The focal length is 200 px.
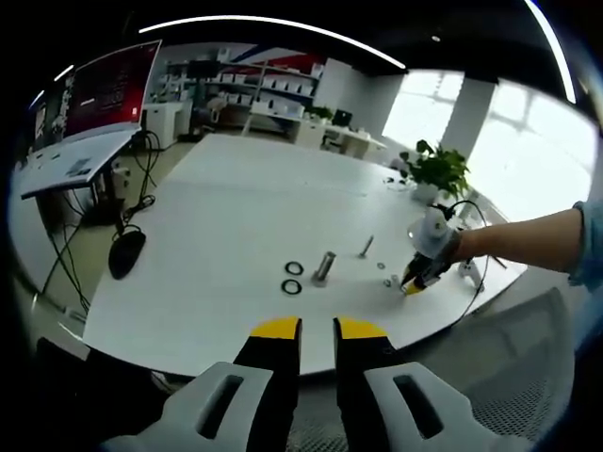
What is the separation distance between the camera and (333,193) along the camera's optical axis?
2.311 ft

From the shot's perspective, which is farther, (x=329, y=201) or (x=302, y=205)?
(x=329, y=201)

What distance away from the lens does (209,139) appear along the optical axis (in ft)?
2.917

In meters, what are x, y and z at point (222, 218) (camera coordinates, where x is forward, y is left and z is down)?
(0.427, 0.209, -0.023)

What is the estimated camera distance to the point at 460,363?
0.259 meters

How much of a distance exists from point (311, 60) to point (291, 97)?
135.3 cm

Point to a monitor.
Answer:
(113, 89)

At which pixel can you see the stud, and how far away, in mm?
(325,266), 336 mm

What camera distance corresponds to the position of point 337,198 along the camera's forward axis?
0.682 metres

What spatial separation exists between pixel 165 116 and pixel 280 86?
343.9cm

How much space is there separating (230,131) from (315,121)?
2.371 meters

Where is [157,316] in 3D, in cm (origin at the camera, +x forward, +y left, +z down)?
(20.7, 23.0, 13.0)

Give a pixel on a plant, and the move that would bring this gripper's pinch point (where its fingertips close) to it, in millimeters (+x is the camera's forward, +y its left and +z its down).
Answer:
(438,169), offset (759, -666, -364)

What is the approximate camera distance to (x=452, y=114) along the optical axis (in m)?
2.307

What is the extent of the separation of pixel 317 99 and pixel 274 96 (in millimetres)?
1236

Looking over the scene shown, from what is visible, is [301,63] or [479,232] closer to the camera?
[479,232]

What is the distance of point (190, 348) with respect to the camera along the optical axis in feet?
0.640

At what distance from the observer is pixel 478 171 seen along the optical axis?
1994mm

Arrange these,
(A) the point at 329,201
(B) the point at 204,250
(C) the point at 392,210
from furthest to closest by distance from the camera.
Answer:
(C) the point at 392,210, (A) the point at 329,201, (B) the point at 204,250

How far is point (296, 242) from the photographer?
0.436 meters
